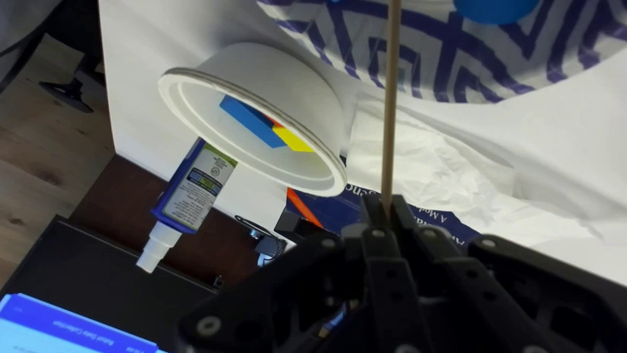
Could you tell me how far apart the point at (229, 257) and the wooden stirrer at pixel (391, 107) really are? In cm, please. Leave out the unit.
153.9

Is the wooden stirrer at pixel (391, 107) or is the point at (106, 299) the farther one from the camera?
point at (106, 299)

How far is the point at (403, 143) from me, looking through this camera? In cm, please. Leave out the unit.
27.6

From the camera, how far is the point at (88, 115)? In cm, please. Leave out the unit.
166.0

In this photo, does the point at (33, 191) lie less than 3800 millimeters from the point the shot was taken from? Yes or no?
Yes

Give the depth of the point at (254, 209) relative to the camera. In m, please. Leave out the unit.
1.043

